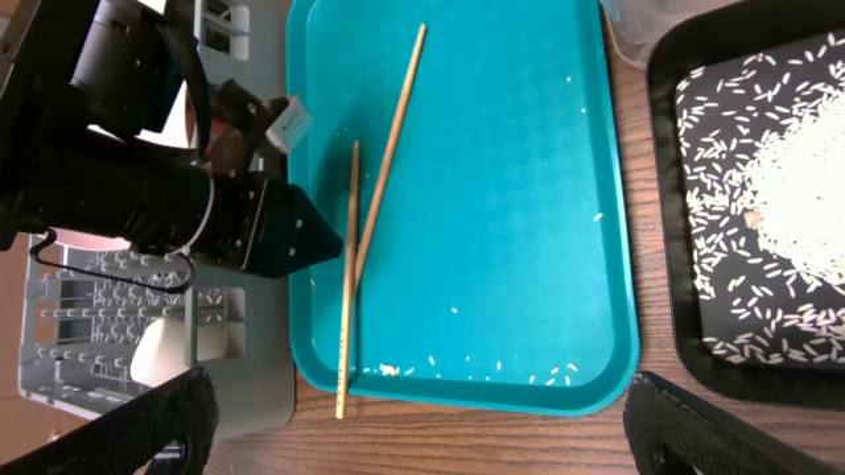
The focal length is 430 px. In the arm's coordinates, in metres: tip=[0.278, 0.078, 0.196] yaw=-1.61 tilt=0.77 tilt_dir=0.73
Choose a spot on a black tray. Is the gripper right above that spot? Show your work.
Black tray: pixel (755, 25)
Going straight down, the gripper lands at: (603, 321)
Error right in the image ≈ 0.080 m
Error up in the image ≈ 0.151 m
Image right, in the arm's axes = (cos(yaw), sin(yaw)) = (cos(-1.61), sin(-1.61)) = (-0.039, -0.999)
Image up, in the arm's axes = (-sin(yaw), cos(yaw)) = (0.999, -0.039)
Move = error right × image right + error up × image up = 0.080 × (-0.039, -0.999) + 0.151 × (0.999, -0.039) = (0.148, -0.086) m
New position = tip + move = (0.278, 0.078) + (0.148, -0.086) = (0.426, -0.008) m
Distance to move = √(0.148² + (-0.086)²) = 0.171 m
Lined up (within 0.02 m)? 0.171 ≥ 0.02, so no
